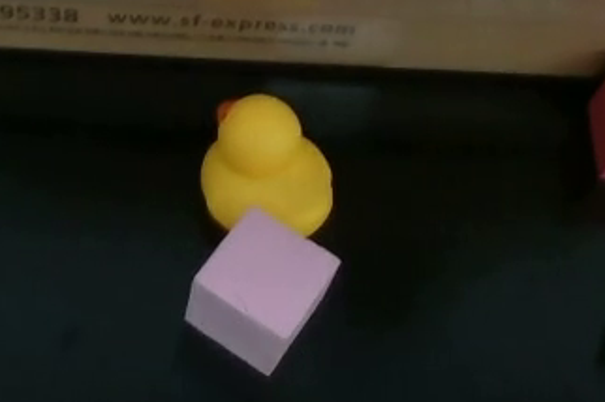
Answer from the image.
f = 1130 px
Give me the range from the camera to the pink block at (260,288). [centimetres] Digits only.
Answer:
37.8
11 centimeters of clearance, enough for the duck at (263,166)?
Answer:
yes
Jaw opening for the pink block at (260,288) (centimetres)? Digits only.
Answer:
3.8
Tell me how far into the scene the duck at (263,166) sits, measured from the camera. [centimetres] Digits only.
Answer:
40.6
